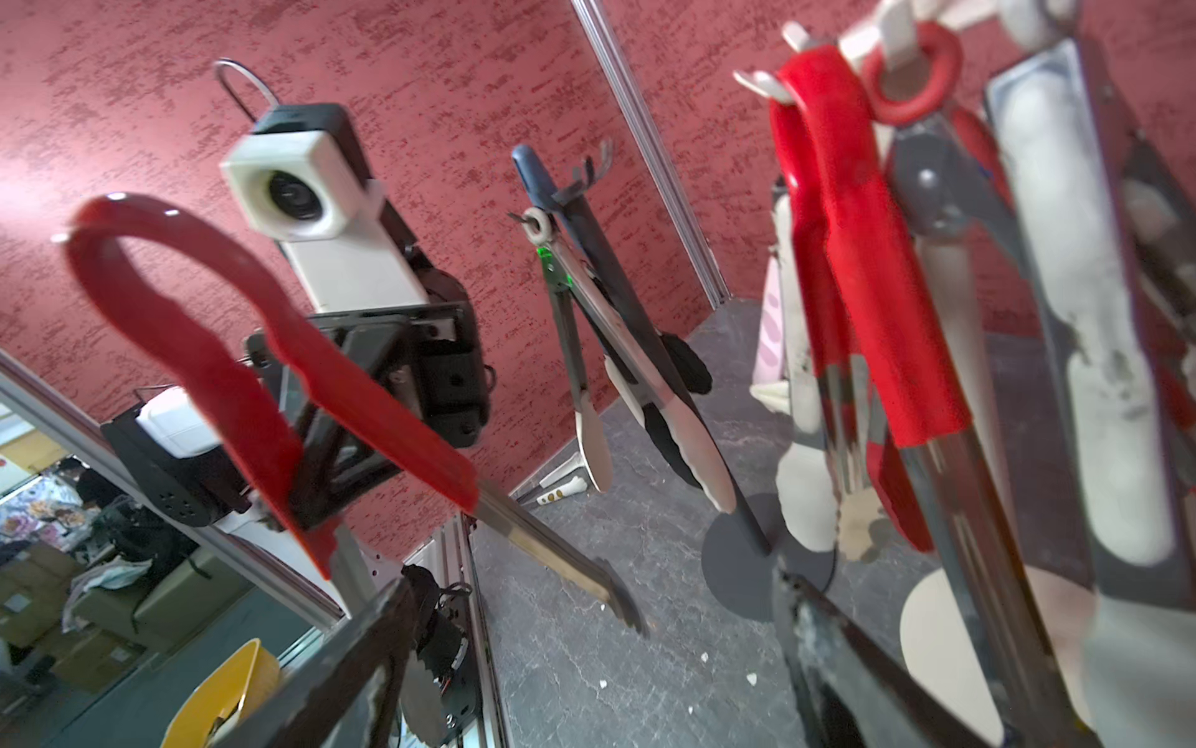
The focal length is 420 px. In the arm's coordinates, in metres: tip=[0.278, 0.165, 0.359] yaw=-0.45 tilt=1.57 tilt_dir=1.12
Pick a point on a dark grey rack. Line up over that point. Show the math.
Dark grey rack: at (737, 556)
Spot straight below the gripper: below the picture
Gap right in the picture: about -0.013 m
Gap up in the picture: about 0.271 m
Picture right, in the arm's axes = (cos(yaw), sin(yaw)) = (cos(-0.45), sin(-0.45)) = (0.900, -0.435)
Picture up, in the arm's axes = (-sin(yaw), cos(yaw)) = (0.435, 0.900)
Move = gap right * picture right + gap up * picture up = -0.013 * (0.900, -0.435) + 0.271 * (0.435, 0.900) = (0.106, 0.250) m
New position = tip + move = (0.278, 0.165) + (0.106, 0.250) = (0.384, 0.415) m
Distance to move = sqrt(0.106^2 + 0.250^2) = 0.272 m
Lined up to begin with (within 0.02 m)? 0.272 >= 0.02, so no
